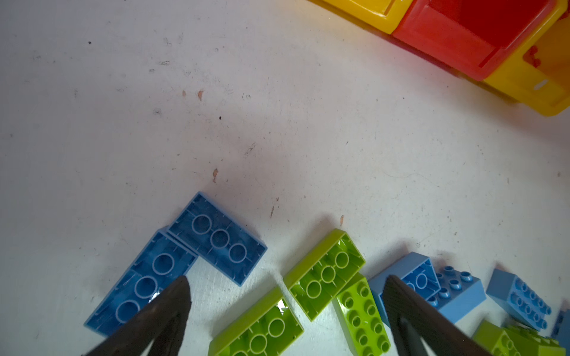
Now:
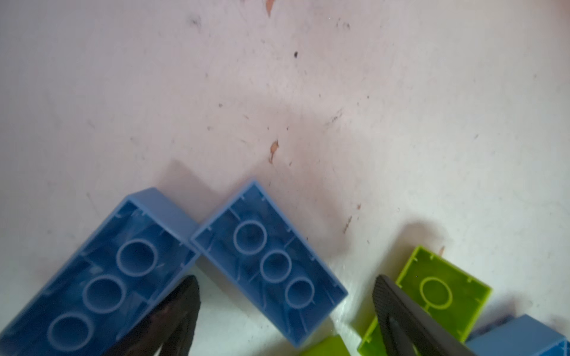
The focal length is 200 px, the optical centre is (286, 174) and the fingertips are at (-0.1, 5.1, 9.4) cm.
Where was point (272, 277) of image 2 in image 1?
[219, 246]
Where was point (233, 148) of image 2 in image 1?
[189, 178]
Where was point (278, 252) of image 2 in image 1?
[220, 230]
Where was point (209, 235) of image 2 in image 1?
[178, 227]
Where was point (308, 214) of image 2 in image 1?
[244, 209]
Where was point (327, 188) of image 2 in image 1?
[254, 191]
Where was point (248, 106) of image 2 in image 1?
[195, 152]
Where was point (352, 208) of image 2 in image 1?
[273, 201]
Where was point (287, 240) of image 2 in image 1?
[228, 225]
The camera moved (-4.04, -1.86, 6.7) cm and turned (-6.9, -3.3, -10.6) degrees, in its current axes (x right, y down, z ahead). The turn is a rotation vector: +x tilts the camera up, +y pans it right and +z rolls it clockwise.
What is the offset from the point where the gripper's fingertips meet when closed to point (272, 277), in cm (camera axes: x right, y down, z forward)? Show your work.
Match in image 1: (219, 246)
Lens distortion: small
Without the rotation = (219, 246) rotated by (6.9, 3.3, 10.6) degrees = (224, 207)
Parallax in y = 207 - 277 = -70 px
Pixels from centre = 207 - 174 = 33 px
Depth = (focal length * move down - pixels from centre * move ahead) / parallax = (200 * (-1.86) - 33 * 6.7) / (-70) = (-372 - 221.1) / (-70) = -593.1 / (-70) = 8.5 cm
Right of the camera ~ -0.6 cm
Down from the camera ~ 4.1 cm
Offset = (right, down, depth) - fingertips = (-0.6, 4.1, 8.5) - (-0.1, 5.1, 9.4) = (-0.5, -1.0, -0.9) cm
If I closed now, would that point be between the fingertips? maybe
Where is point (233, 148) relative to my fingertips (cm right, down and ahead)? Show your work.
Match in image 1: (189, 178)
Lens distortion: small
Without the rotation = (189, 178) rotated by (6.9, 3.3, 10.6) degrees = (205, 138)
Parallax in x = 205 - 233 = -28 px
Pixels from centre = 205 - 286 = -81 px
Depth = (focal length * move right - pixels from centre * move ahead) / parallax = (200 * (-4.04) - (-81) * 6.7) / (-28) = (-808 - (-542.7)) / (-28) = -265.3 / (-28) = 9.5 cm
Right of the camera = (x - centre x) * depth / focal length = (233 - 286) * 9.5 / 200 = -2.5 cm
Down from the camera = (y - centre y) * depth / focal length = (148 - 174) * 9.5 / 200 = -1.2 cm
Offset = (right, down, depth) - fingertips = (-2.5, -1.2, 9.5) - (-0.1, 5.1, 9.4) = (-2.4, -6.3, 0.1) cm
If I closed now, would that point be between the fingertips? no
